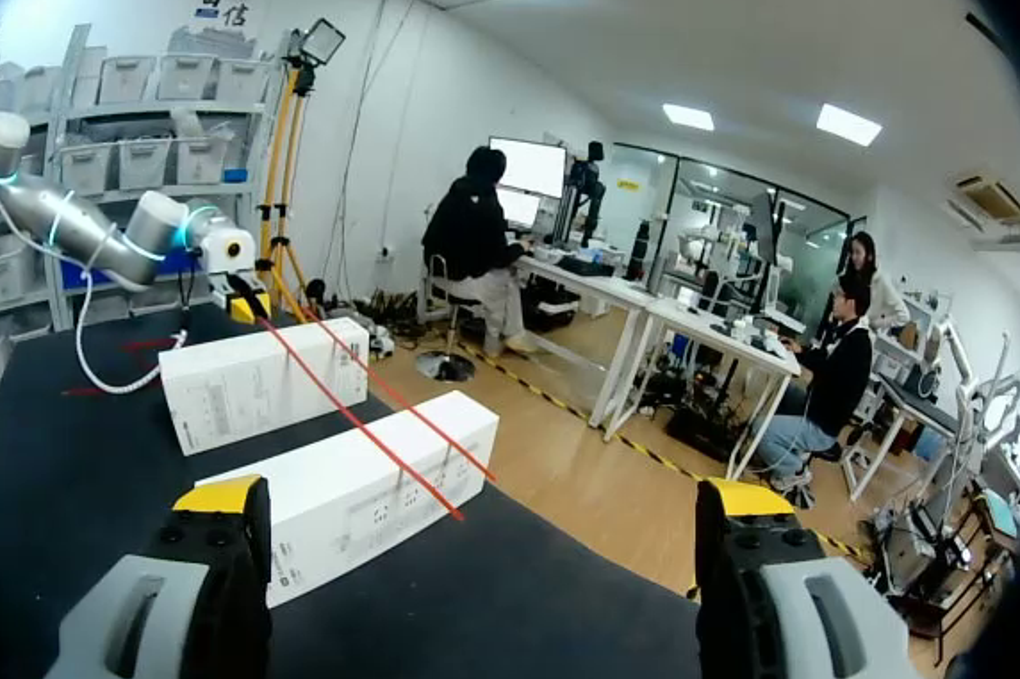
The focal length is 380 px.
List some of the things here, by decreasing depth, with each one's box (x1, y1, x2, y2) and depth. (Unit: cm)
1. computer monitor: [498, 187, 540, 230], 255.8 cm
2. computer monitor: [490, 137, 567, 198], 237.2 cm
3. white desk: [515, 255, 656, 428], 175.9 cm
4. white desk: [605, 299, 801, 479], 156.1 cm
5. white storage bin: [216, 59, 269, 103], 127.3 cm
6. white cardboard box: [159, 319, 369, 456], 33.7 cm
7. white cardboard box: [198, 390, 498, 608], 23.3 cm

